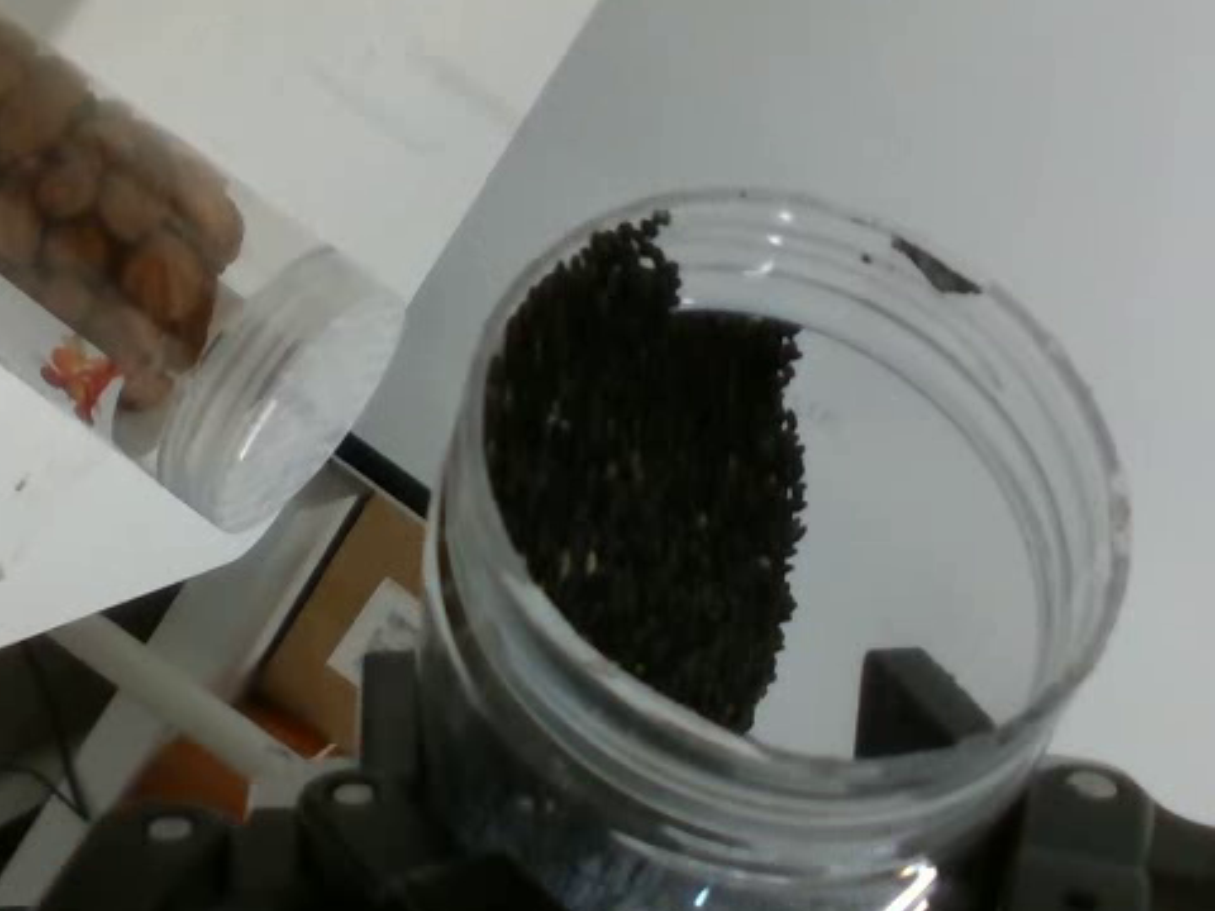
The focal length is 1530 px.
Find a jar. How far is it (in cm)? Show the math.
Pixel: (59, 226)
Edges: (7, 365), (176, 140)
Size in pixels = sqrt((176 - 7)**2 + (365 - 140)**2) = 281 px
True size ~ 6.0 cm
Depth = focal length * true size / size in pixels = 1530 * 6.0 / 281 = 32.7 cm
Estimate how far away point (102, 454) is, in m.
0.570
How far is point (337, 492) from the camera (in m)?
1.316
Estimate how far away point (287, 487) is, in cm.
34.8
